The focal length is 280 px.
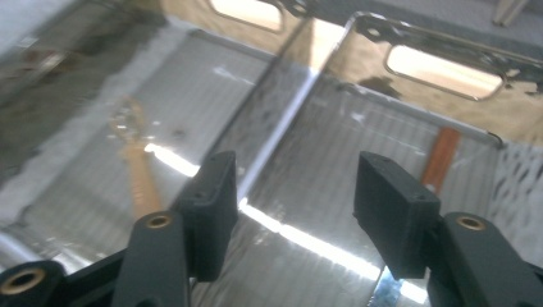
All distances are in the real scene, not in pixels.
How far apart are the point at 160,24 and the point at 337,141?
0.222 metres

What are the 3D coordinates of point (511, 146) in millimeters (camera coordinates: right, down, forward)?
(193, -6, 222)

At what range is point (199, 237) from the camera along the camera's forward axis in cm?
7.1

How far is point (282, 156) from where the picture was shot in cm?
18.1

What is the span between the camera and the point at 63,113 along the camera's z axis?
0.245 meters

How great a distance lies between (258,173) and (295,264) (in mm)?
91

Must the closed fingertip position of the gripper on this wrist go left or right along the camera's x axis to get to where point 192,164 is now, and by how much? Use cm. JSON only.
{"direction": "left", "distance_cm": 7.7}

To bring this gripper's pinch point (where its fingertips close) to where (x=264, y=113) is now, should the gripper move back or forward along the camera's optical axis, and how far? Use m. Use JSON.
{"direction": "forward", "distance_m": 0.103}

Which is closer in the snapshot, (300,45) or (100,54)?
(300,45)

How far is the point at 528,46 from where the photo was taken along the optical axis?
1.206 m

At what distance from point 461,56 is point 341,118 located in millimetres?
101

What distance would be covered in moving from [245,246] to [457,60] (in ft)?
0.689

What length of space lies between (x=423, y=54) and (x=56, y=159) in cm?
31.9

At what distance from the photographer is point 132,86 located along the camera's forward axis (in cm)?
28.0

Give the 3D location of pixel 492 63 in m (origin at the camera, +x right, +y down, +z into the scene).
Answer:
(0.157, -0.064, 0.195)

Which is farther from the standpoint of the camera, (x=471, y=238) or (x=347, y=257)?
(x=347, y=257)

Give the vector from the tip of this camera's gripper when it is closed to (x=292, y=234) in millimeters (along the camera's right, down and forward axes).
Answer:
(8, 55, 99)

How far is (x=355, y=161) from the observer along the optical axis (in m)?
0.238

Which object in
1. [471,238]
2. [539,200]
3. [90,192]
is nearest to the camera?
[471,238]

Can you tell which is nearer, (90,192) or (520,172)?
(520,172)

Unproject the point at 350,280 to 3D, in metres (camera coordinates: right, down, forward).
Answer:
(0.056, 0.090, 0.195)

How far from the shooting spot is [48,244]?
0.714ft

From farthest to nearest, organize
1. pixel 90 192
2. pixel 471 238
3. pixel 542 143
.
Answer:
1. pixel 90 192
2. pixel 542 143
3. pixel 471 238

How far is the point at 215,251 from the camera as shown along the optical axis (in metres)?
0.073

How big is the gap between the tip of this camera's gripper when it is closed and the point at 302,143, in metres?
0.116

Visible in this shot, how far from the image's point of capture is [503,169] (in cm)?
21.7

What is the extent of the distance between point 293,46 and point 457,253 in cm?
18.8
